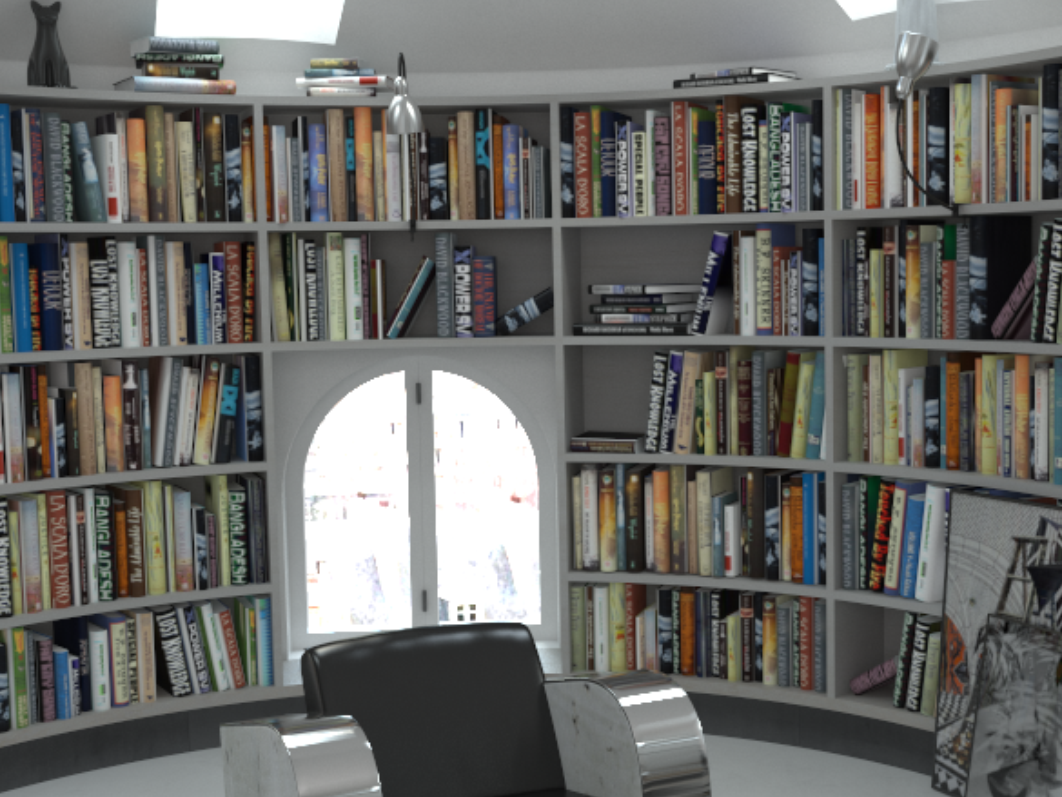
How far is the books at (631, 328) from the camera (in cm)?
531.1
